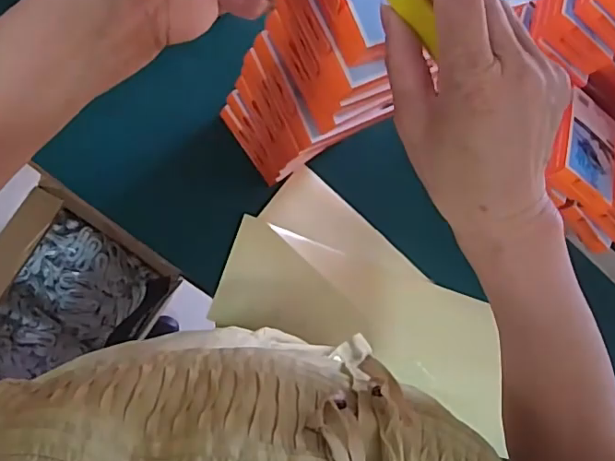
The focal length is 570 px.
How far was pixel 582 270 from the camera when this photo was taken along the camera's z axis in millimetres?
731

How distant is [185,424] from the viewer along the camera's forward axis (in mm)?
223

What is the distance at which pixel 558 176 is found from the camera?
0.60 meters

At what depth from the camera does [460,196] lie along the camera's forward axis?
0.24 metres

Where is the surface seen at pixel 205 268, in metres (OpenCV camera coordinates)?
(-0.102, 0.040, 0.568)

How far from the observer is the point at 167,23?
0.21m

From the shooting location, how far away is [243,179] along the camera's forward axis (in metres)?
0.57

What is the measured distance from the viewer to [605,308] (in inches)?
29.12

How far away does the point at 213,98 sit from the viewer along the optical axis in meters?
0.57

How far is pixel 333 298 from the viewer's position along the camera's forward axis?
60.1 centimetres
